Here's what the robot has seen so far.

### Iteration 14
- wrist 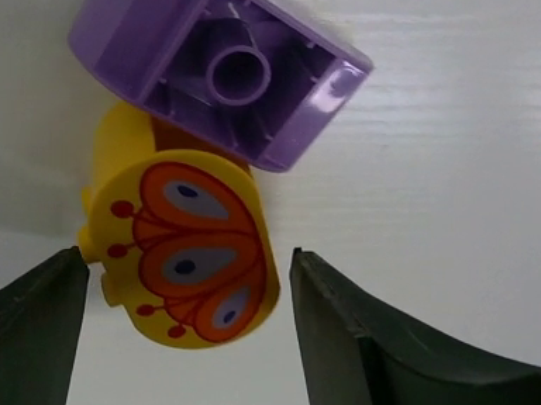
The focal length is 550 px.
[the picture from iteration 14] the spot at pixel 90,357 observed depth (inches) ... 7.4
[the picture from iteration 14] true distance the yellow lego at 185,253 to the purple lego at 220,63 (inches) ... 1.7

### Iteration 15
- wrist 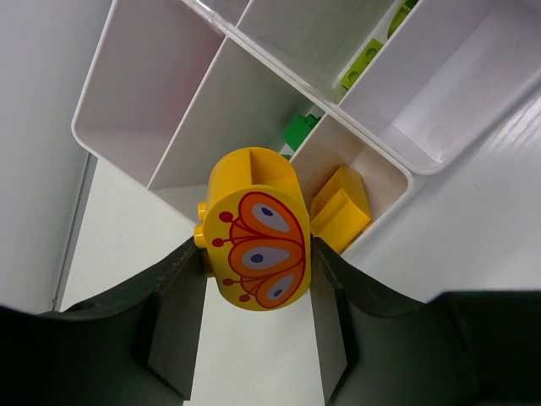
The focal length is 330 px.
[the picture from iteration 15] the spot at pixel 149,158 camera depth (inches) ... 8.0
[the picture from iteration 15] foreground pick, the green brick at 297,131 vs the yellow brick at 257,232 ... yellow brick
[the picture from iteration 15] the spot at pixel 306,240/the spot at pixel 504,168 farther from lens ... spot at pixel 504,168
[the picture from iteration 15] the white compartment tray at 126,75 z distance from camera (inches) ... 7.0
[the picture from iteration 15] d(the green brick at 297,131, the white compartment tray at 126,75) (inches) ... 4.1
